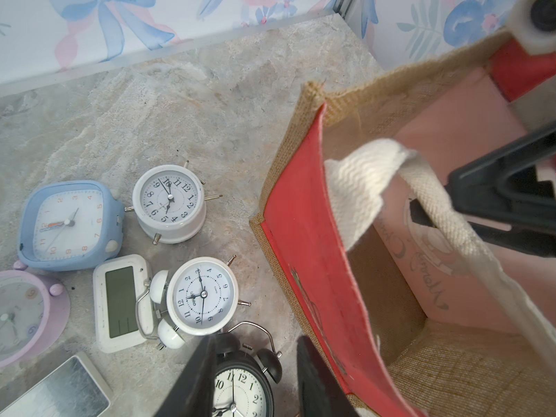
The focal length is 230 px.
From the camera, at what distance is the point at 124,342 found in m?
0.227

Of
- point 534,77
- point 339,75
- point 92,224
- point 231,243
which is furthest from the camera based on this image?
point 339,75

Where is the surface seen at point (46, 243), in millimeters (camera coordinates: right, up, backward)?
(-248, -35, -232)

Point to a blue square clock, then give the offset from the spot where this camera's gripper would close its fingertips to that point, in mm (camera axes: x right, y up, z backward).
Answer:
(71,226), offset (-222, 33, -149)

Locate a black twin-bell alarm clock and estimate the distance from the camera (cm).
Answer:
[242,390], 23.7 cm

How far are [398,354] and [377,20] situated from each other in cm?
63.3

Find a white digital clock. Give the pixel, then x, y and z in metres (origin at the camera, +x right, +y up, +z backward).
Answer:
(122, 303), at (-0.167, -0.095, -0.237)

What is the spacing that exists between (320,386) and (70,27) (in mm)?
498

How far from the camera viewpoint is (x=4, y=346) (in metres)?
0.204

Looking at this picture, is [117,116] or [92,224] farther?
[117,116]

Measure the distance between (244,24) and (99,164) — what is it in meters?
0.387

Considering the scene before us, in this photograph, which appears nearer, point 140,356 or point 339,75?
point 140,356

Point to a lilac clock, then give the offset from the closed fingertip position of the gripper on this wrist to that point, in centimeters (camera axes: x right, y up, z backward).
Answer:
(4,319), offset (-25.8, -4.9, -11.1)

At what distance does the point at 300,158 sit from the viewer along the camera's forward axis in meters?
0.134

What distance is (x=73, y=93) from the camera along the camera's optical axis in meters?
0.326

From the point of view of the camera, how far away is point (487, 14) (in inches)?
16.61

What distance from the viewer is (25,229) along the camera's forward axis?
22.8 centimetres

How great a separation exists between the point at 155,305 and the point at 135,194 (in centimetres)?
12.2

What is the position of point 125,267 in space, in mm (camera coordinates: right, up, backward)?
(-171, -61, -248)

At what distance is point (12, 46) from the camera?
297 mm

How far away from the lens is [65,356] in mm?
231
